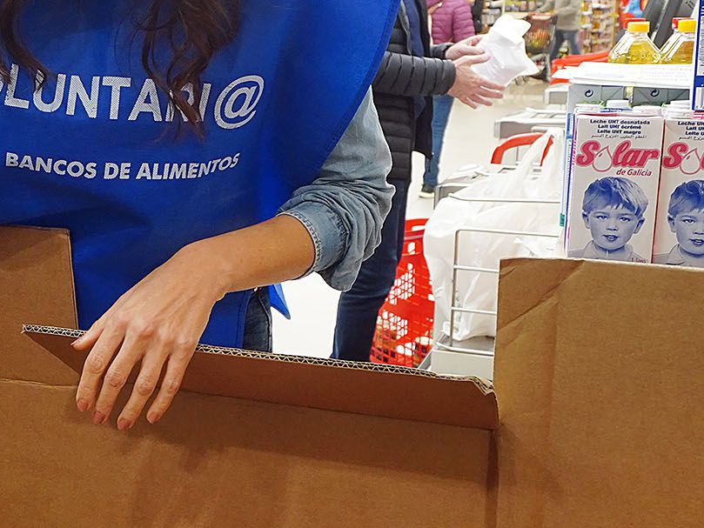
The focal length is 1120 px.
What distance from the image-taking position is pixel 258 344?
207 cm

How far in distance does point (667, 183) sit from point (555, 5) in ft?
42.2

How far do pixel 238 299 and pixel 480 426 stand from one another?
436 millimetres

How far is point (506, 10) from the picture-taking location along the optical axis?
45.7 ft

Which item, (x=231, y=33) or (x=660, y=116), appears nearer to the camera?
(x=231, y=33)

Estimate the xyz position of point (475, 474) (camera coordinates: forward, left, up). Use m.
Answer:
(0.98, -0.09, -0.17)

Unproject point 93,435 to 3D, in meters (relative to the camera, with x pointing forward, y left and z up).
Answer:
(1.07, 0.25, -0.17)

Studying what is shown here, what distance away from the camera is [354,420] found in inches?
39.0

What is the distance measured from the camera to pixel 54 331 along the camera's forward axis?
0.98 metres

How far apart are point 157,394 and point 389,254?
2463 mm

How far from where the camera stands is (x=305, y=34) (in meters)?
1.17

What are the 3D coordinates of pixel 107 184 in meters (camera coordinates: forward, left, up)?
(1.14, 0.25, 0.08)

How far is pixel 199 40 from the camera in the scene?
1101mm

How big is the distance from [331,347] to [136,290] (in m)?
3.08

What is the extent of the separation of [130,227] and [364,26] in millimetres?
315

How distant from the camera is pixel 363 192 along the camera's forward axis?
49.9 inches

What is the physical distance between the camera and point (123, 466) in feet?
3.51

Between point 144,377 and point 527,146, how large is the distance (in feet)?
8.31

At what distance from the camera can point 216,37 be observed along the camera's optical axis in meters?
1.10
